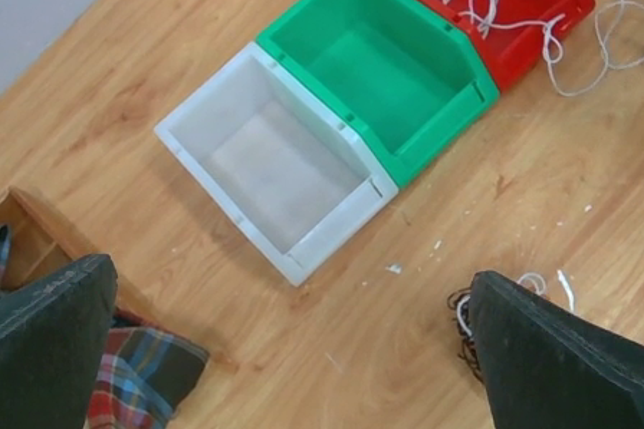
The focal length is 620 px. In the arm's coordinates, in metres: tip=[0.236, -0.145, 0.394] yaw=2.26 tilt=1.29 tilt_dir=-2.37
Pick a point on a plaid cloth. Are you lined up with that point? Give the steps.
Plaid cloth: pixel (153, 363)
Spot straight below the gripper: (420, 407)
Offset right in the picture ≈ -0.182 m
Offset up in the picture ≈ 0.023 m
Picture right, in the arm's axes = (cos(yaw), sin(yaw)) = (cos(2.26), sin(2.26)) = (-0.636, 0.772)
Picture up, in the arm's axes = (-sin(yaw), cos(yaw)) = (-0.772, -0.636)
Move = offset right × picture right + offset up × picture up = -0.182 × (-0.636, 0.772) + 0.023 × (-0.772, -0.636) = (0.098, -0.155) m
Goal = tip + move = (0.236, -0.145) + (0.098, -0.155) = (0.334, -0.300) m
Length of the move = √(0.098² + (-0.155)²) = 0.183 m
Lined up (within 0.02 m)? 0.183 ≥ 0.02, so no
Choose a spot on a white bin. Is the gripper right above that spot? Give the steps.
White bin: pixel (288, 170)
Spot straight below the gripper: (420, 407)
Offset right in the picture ≈ -0.109 m
Offset up in the picture ≈ 0.214 m
Picture right, in the arm's axes = (cos(yaw), sin(yaw)) = (cos(2.26), sin(2.26)) = (-0.636, 0.772)
Picture up, in the arm's axes = (-sin(yaw), cos(yaw)) = (-0.772, -0.636)
Move = offset right × picture right + offset up × picture up = -0.109 × (-0.636, 0.772) + 0.214 × (-0.772, -0.636) = (-0.096, -0.220) m
Goal = tip + move = (0.236, -0.145) + (-0.096, -0.220) = (0.140, -0.365) m
Length of the move = √((-0.096)² + (-0.220)²) = 0.240 m
Lined up (within 0.02 m)? 0.240 ≥ 0.02, so no
